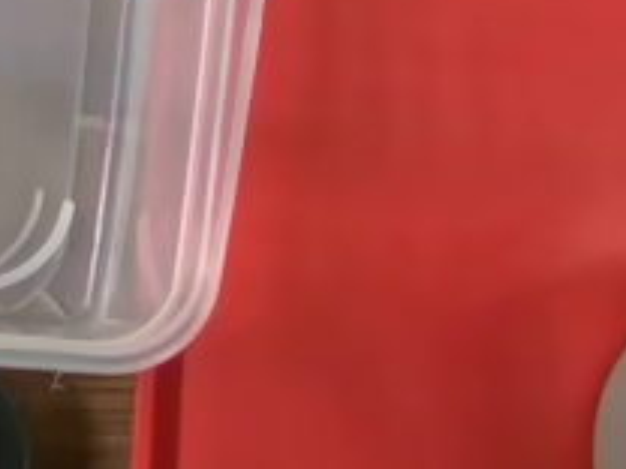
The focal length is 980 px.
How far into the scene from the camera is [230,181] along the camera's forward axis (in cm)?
18.0

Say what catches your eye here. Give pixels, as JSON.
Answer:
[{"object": "clear tub", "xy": [136, 73]}]

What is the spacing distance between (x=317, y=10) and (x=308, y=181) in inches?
2.13

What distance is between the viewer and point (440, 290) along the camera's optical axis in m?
0.304

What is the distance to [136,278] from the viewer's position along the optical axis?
265 millimetres

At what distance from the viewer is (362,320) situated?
0.295 m

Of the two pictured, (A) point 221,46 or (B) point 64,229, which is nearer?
(A) point 221,46

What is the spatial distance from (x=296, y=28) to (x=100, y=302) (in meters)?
0.103

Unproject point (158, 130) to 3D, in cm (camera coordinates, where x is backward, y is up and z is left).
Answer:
(-27.1, 2.9, 4.4)

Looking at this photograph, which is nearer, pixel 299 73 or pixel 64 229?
pixel 64 229

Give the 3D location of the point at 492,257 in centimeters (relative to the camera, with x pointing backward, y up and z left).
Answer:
(-31.1, -0.7, -5.6)

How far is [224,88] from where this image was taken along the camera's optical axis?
0.600 feet

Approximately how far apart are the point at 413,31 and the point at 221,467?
0.147m

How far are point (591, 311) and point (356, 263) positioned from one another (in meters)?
0.082

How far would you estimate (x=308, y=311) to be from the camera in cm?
29.0

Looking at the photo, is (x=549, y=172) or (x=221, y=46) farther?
(x=549, y=172)

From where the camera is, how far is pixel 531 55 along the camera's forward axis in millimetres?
325

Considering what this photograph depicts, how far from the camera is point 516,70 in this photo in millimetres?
323
